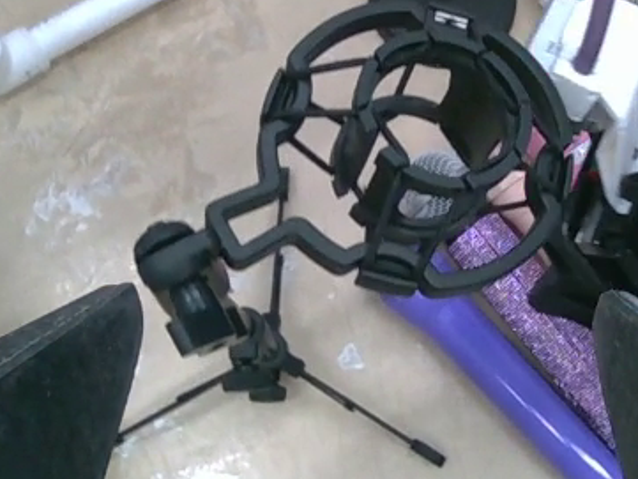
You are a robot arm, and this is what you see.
- distance camera to the spot at pixel x=290, y=361: 46.0 centimetres
- the spot at pixel x=22, y=15 distance to camera: 56.3 centimetres
- the spot at pixel x=417, y=389 depth (from camera): 49.3 centimetres
- sensor-to-spot at pixel x=200, y=122 distance: 53.9 centimetres
- the spot at pixel x=140, y=27 vs the spot at pixel x=448, y=22 nearer camera: The spot at pixel x=448, y=22
